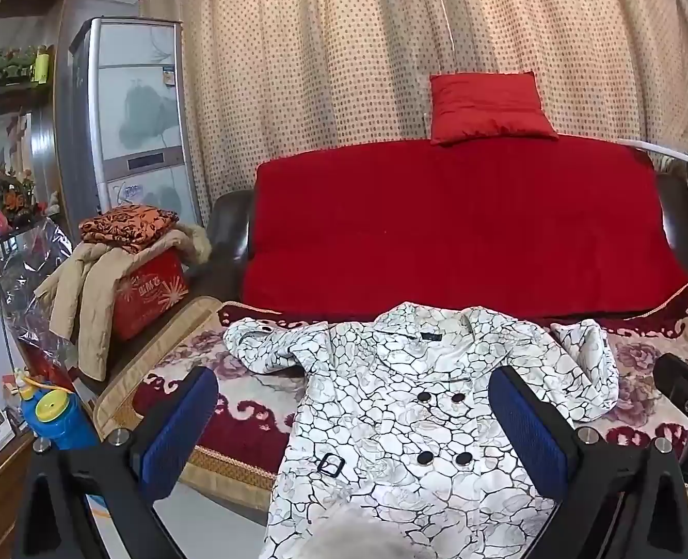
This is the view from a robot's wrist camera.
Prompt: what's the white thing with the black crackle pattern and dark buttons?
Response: It's a coat, laid out flat.

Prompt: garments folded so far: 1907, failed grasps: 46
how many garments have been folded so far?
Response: 1907 garments

Prompt: Using depth, how far is the beige jacket located at [90, 299] from the red cushion located at [490, 108], in cm?
Response: 129.4

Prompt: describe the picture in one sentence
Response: Two black gripper arms with blue pads reach toward a white, black-patterned coat spread out in front of a sofa with a red cover, with a fridge and curtains behind.

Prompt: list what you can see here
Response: A patterned coat, a sofa with a red cover, a red pillow, curtains, a fridge, a red box, a beige garment, folded orange and black fabric, a blue container with a yellow lid, and two grippers.

Prompt: Does pixel [498, 62] fall at a range of less than 50 centimeters from the camera?
Response: no

